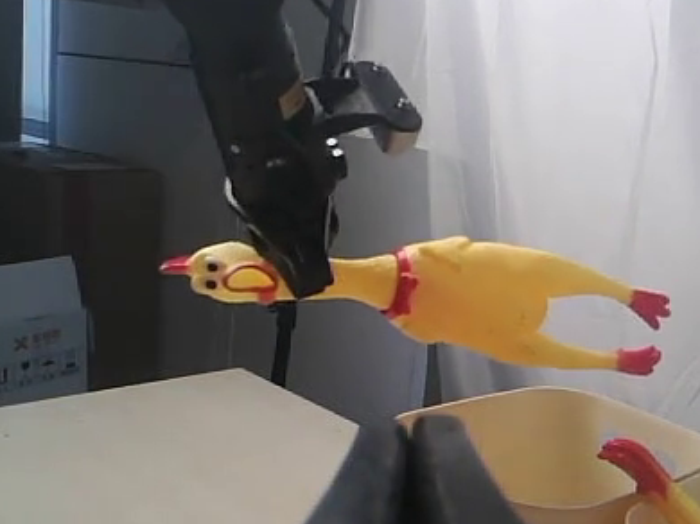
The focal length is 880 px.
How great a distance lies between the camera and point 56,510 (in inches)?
31.38

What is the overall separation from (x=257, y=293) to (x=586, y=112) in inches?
23.97

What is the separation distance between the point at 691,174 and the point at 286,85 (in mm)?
580

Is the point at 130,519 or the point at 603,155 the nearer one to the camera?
the point at 130,519

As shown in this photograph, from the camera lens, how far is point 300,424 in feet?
3.386

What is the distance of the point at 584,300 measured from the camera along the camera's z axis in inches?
40.03

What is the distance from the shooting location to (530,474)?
30.00 inches

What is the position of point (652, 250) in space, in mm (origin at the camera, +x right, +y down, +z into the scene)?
(322, -12, 923)

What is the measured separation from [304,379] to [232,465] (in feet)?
2.532

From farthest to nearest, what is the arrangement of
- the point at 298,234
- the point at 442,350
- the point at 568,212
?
the point at 442,350 > the point at 568,212 > the point at 298,234

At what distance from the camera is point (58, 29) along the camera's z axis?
8.158 feet

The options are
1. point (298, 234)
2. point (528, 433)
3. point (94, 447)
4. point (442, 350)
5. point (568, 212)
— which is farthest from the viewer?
point (442, 350)

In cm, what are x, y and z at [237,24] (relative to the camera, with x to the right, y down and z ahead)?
(-5.2, -11.1, 41.5)

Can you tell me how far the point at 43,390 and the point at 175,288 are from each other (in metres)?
0.410

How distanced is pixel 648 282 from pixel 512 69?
32.7 cm

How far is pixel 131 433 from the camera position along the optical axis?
0.974 meters

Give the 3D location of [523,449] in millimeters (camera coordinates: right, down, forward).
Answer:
(149, 162, 758)

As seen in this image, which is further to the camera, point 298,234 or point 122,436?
point 122,436

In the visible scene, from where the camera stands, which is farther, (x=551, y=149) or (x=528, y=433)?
(x=551, y=149)

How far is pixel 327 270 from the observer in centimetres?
48.5

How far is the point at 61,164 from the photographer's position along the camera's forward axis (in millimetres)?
1989

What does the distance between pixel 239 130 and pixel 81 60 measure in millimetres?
2124

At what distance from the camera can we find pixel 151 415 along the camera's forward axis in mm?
1030
